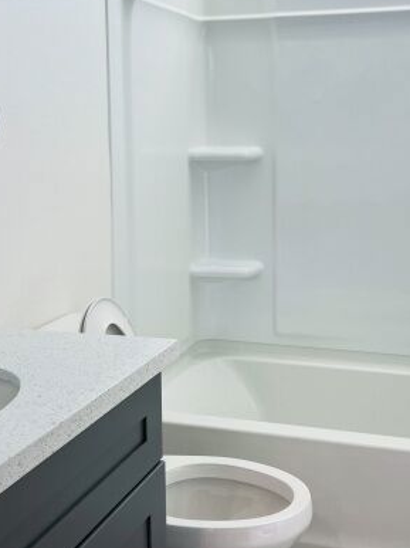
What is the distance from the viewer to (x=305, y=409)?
314cm

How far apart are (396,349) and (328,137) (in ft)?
2.99

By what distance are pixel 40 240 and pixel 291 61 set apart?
4.66 feet

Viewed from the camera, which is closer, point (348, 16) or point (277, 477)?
point (277, 477)

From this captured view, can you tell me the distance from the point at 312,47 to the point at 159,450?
6.54 feet

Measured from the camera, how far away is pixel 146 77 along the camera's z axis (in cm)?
272

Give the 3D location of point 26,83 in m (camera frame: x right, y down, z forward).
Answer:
(-0.48, -0.51, 2.04)

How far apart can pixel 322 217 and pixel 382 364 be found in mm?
639

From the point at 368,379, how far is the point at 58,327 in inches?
54.6

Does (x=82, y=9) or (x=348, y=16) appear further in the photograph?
(x=348, y=16)

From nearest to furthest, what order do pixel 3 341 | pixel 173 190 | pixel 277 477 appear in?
pixel 3 341 < pixel 277 477 < pixel 173 190

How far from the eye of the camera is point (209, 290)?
3.30 meters

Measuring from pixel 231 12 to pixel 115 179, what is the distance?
1.01 metres

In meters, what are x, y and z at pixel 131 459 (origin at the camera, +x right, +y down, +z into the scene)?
(-0.13, 0.33, 1.42)

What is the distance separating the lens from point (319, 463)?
7.67 feet

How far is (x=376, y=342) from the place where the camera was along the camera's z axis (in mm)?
3140

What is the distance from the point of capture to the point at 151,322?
287 cm

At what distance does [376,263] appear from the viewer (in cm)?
308

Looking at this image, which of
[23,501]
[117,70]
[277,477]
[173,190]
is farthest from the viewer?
[173,190]

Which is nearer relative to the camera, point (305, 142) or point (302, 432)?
point (302, 432)

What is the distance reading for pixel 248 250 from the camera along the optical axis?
326cm

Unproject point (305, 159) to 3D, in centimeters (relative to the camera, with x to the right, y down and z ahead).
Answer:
(42, -47, 310)

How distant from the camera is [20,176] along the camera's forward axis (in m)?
2.05
